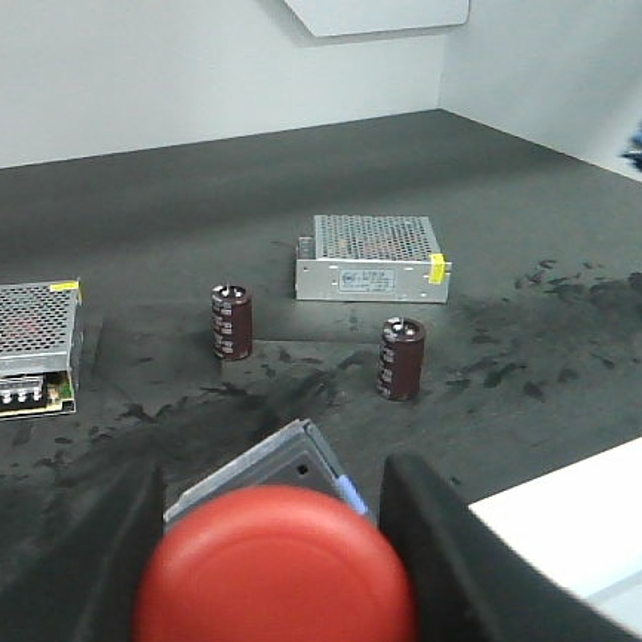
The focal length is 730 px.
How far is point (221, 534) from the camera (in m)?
0.09
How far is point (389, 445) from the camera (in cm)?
47.0
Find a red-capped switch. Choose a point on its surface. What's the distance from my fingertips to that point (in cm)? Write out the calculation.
Where the fingertips would meet: at (276, 506), depth ≈ 12.0 cm
Red-capped switch: at (275, 629), depth ≈ 8.5 cm
Forward = object depth − fingertip depth = 8.5 − 12.0 = -3.5 cm
Right of the fingertips ≈ 0.0 cm
Down from the fingertips ≈ 0.5 cm
Straight-line distance = √(forward² + right² + down²) = √((-3.5)² + 0.0² + 0.5²) = 3.5 cm
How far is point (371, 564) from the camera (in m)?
0.09
